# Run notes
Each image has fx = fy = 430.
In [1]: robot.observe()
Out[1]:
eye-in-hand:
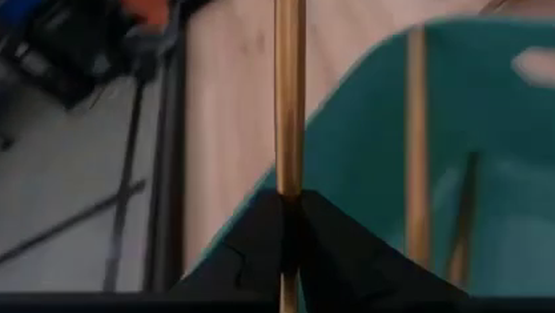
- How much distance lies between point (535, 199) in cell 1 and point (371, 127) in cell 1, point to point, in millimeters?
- about 75 mm
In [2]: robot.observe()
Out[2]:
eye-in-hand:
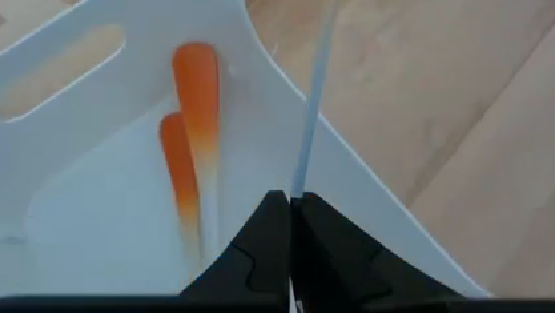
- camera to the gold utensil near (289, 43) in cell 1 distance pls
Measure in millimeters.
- about 101 mm
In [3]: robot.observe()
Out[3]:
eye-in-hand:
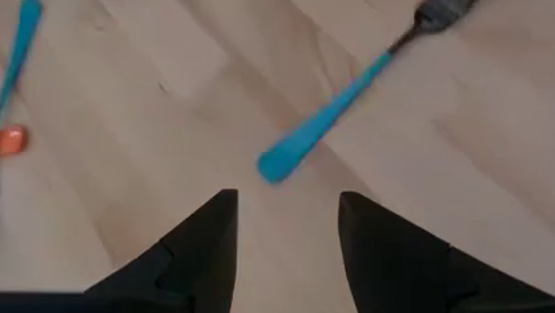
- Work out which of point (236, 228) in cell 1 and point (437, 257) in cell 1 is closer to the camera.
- point (236, 228) in cell 1
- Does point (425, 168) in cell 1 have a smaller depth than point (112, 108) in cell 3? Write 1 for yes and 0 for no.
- 1
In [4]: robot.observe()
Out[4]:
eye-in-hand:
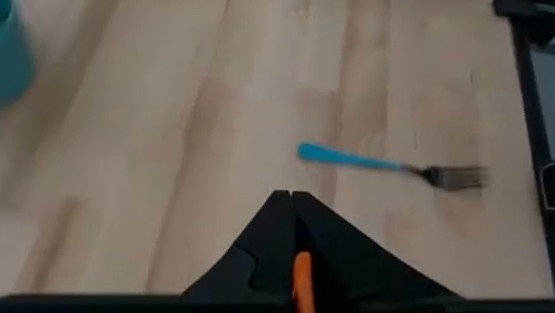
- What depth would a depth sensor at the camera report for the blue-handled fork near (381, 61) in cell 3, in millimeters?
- about 241 mm
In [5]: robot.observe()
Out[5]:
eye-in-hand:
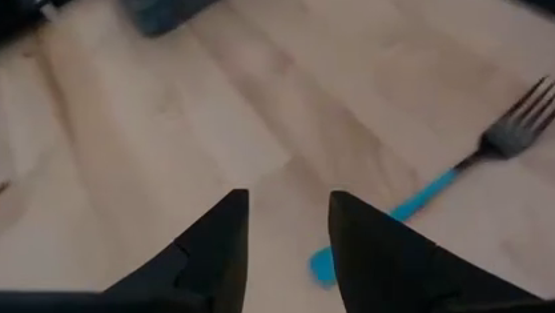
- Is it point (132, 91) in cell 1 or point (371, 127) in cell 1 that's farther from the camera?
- point (132, 91) in cell 1
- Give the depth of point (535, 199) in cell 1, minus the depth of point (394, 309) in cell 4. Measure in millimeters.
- 137 mm
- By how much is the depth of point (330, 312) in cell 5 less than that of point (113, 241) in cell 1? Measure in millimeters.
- 1570 mm
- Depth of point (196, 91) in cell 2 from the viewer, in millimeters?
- about 194 mm
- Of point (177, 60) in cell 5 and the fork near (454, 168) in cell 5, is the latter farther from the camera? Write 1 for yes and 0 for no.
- 0
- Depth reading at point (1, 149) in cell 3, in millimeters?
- about 297 mm
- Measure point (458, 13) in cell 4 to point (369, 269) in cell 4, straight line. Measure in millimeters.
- about 532 mm
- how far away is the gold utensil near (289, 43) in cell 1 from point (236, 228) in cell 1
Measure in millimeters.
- about 45 mm
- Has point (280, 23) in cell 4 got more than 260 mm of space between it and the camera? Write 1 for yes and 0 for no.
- 1
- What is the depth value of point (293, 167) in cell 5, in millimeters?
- about 278 mm
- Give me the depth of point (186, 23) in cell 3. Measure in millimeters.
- about 285 mm
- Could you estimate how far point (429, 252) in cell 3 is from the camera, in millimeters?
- about 75 mm
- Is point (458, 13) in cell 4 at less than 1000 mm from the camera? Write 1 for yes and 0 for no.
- 1
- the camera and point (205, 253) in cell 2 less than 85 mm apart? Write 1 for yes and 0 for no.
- 0
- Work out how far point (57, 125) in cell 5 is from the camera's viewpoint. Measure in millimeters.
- about 357 mm
